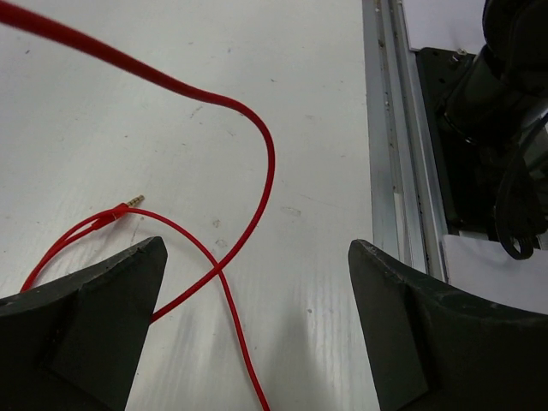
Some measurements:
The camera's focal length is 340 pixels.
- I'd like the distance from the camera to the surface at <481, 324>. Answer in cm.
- 5.6 cm
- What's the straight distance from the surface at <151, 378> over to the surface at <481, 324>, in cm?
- 16.8 cm
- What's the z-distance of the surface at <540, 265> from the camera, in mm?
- 229 mm
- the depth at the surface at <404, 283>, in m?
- 0.092 m
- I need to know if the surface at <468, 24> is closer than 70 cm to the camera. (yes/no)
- Yes
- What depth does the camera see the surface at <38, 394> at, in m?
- 0.073 m
